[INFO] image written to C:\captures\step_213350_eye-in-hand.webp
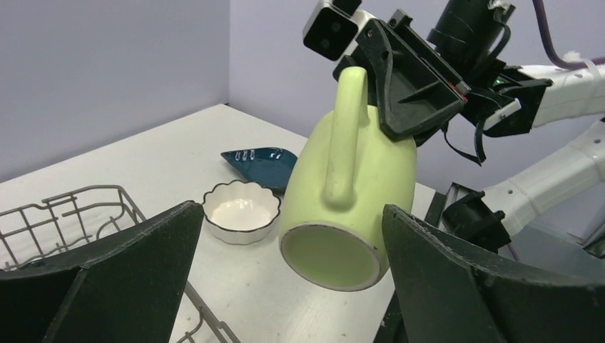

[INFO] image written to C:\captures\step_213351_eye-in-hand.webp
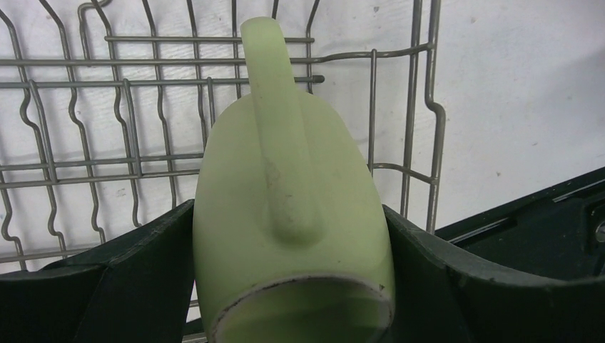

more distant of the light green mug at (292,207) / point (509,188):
Point (509,188).
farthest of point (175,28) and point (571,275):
Point (571,275).
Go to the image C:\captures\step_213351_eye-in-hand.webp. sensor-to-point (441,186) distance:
312 mm.
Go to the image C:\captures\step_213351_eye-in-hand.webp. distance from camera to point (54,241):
241 mm.
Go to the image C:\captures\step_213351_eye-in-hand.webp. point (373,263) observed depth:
88 mm.
